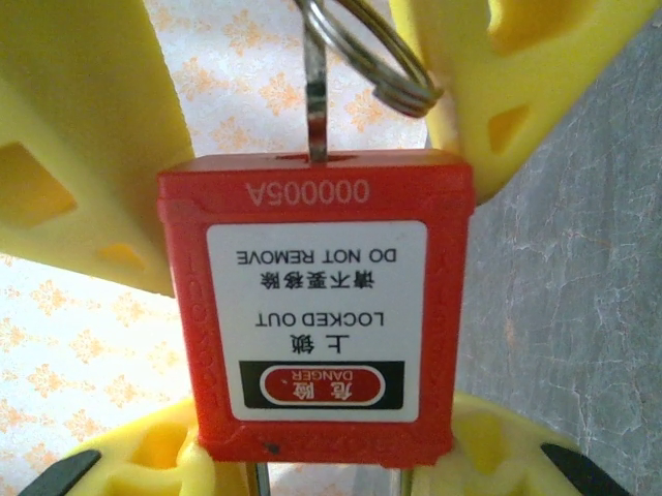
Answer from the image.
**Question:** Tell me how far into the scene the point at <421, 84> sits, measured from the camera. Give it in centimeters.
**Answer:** Approx. 4.3 cm

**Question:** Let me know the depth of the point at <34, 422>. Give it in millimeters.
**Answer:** Approx. 669 mm

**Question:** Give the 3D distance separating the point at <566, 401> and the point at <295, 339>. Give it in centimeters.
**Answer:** Approx. 22.0 cm

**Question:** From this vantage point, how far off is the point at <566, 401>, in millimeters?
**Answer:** Approx. 215 mm

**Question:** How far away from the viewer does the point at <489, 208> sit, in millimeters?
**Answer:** Approx. 346 mm

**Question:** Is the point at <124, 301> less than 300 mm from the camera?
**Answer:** No

